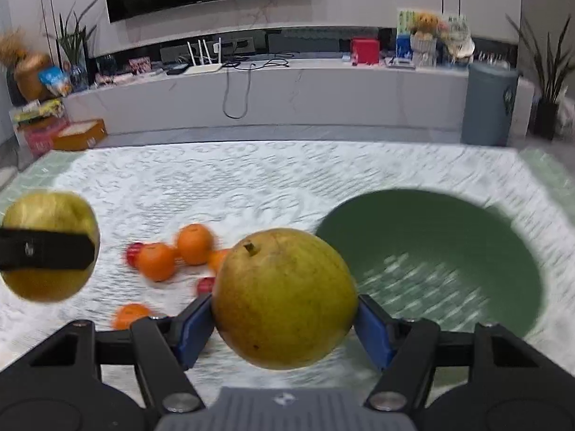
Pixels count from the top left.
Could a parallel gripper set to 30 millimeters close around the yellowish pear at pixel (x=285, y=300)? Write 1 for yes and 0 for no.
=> 0
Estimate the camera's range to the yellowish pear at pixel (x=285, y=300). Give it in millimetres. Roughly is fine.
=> 112 millimeters
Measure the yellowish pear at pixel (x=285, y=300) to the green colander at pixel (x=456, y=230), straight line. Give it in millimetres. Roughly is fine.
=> 274 millimeters
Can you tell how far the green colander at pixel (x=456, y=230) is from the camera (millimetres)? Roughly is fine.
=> 326 millimeters
